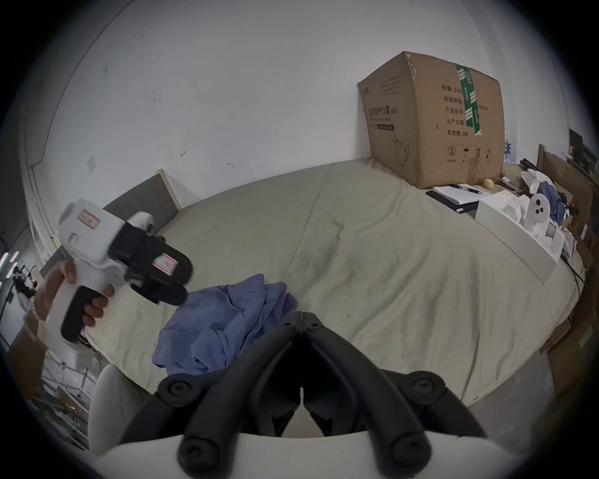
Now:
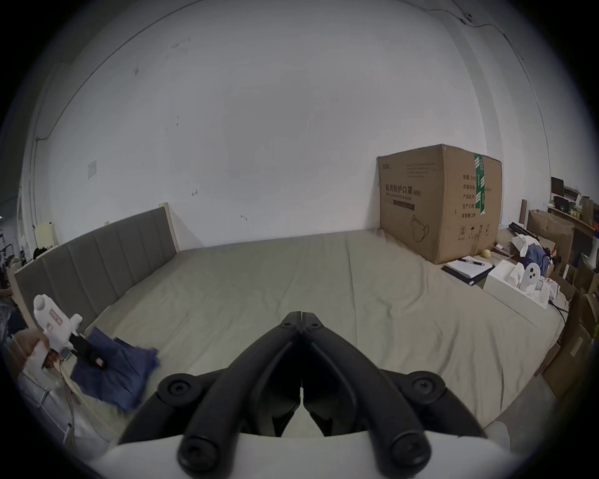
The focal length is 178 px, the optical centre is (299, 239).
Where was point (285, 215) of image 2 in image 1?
[268, 155]
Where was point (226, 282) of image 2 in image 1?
[208, 223]
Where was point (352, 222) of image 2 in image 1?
[341, 153]
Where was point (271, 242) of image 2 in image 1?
[258, 183]
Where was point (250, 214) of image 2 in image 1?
[235, 160]
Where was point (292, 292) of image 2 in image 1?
[255, 222]
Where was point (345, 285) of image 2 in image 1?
[306, 210]
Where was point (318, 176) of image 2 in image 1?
[295, 111]
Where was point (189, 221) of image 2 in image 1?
[184, 180]
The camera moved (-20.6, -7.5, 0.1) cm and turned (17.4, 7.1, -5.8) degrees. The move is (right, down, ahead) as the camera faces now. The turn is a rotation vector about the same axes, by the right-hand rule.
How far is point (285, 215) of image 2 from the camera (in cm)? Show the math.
In image 1: (268, 155)
Lens distortion: too large to triangulate
Depth by eye ≈ 115.8 cm
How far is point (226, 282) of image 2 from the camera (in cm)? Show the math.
In image 1: (208, 223)
Lens distortion: too large to triangulate
Depth by eye ≈ 68.0 cm
